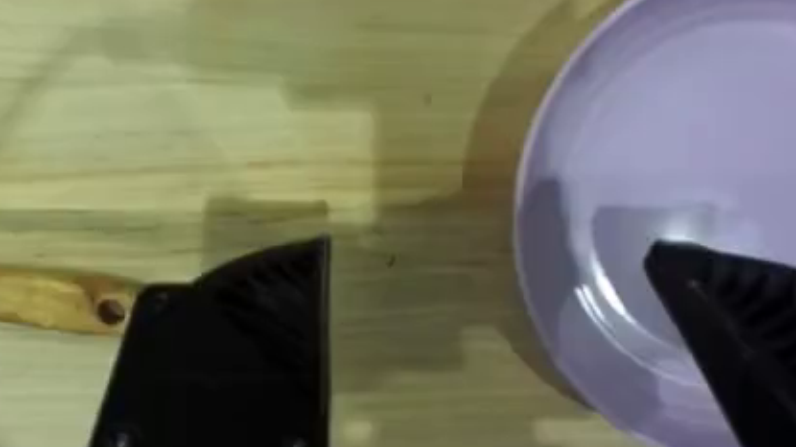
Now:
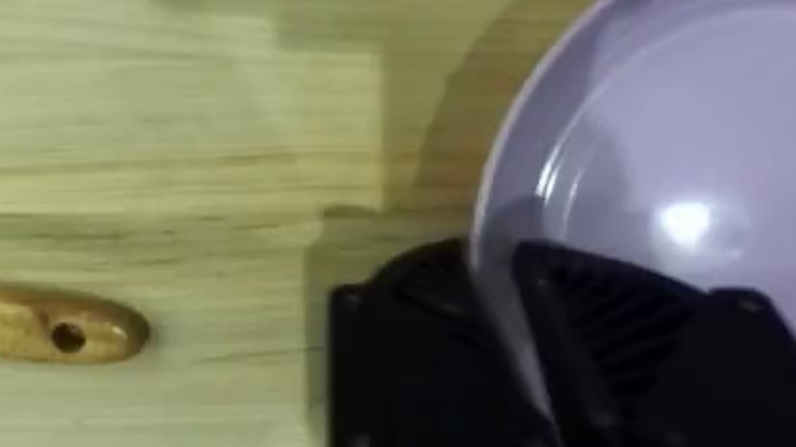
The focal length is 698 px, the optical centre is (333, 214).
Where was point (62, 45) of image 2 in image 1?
[115, 73]
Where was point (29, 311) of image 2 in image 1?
[80, 289]
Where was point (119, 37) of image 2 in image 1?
[161, 67]
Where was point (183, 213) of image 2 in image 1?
[208, 211]
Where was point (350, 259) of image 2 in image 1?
[346, 250]
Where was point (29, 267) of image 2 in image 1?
[79, 256]
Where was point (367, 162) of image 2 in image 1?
[360, 168]
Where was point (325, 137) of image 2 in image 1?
[325, 147]
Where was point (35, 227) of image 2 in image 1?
[86, 222]
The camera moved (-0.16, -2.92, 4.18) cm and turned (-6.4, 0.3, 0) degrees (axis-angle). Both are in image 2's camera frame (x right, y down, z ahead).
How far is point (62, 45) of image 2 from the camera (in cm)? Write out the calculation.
Match in image 1: (115, 73)
Lens distortion: small
With the camera's turn undone = (115, 73) rotated by (6.4, -0.3, 0) degrees = (104, -11)
Parallax in y = -11 - 45 = -56 px
Pixels from centre = -11 - 214 = -225 px
Depth = (focal length * move down - pixels from centre * move ahead) / parallax = (698 * (-2.92) - (-225) * 4.18) / (-56) = (-2038.16 - (-940.5)) / (-56) = -1097.66 / (-56) = 19.6 cm
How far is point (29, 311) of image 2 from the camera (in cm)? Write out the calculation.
Match in image 1: (80, 289)
Lens distortion: small
With the camera's turn undone = (80, 289) rotated by (6.4, -0.3, 0) degrees = (77, 211)
Parallax in y = 211 - 311 = -100 px
Pixels from centre = 211 - 214 = -3 px
Depth = (focal length * move down - pixels from centre * move ahead) / parallax = (698 * (-2.92) - (-3) * 4.18) / (-100) = (-2038.16 - (-12.54)) / (-100) = -2025.62 / (-100) = 20.3 cm
